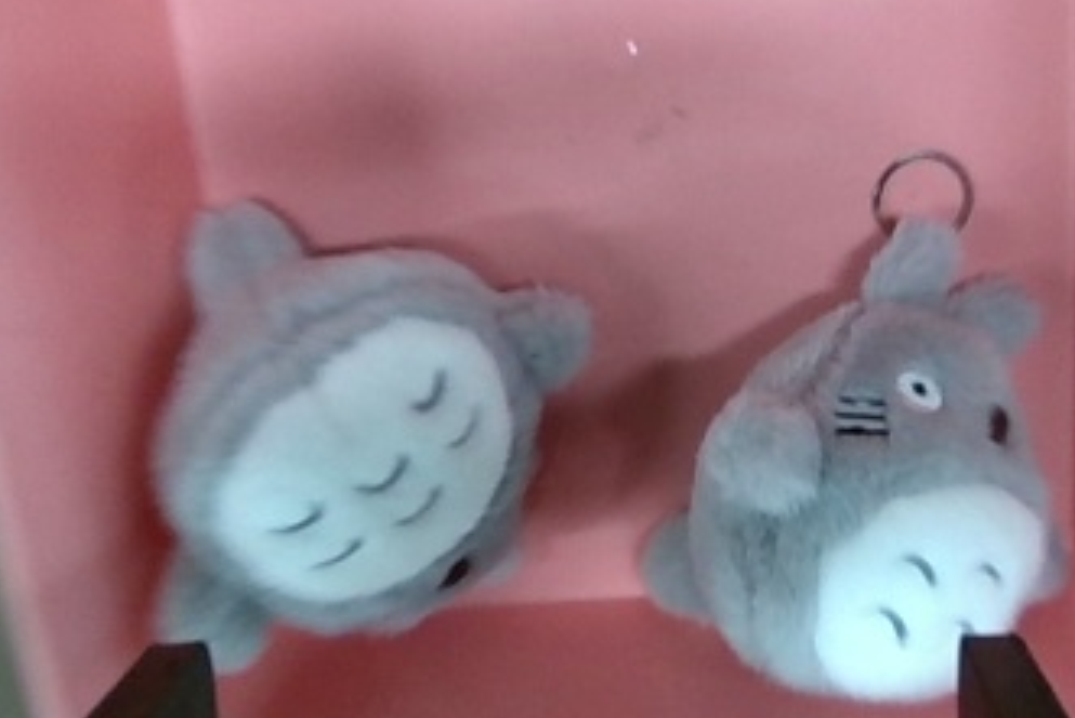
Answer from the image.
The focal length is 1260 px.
What's the actual width across the grey plush toy @ [349, 427]? Width-wise, the grey plush toy @ [349, 427] comes in at 8 cm.
